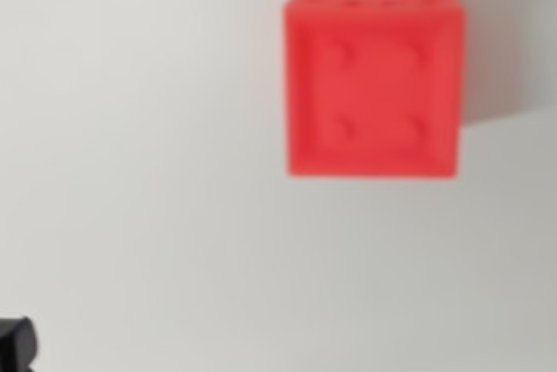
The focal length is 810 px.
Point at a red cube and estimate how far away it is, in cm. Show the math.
Position in the image: (374, 50)
Edges: (288, 79), (461, 81)
Span in pixels = √((461 - 288)² + (81 - 79)²) = 173 px
Physical span ≈ 5.3 cm
Depth = focal length × physical span / span in pixels = 810 × 5.3 / 173 = 24.8 cm
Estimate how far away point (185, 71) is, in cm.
29.8
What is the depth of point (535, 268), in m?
0.32
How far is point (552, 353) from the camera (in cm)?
32.9
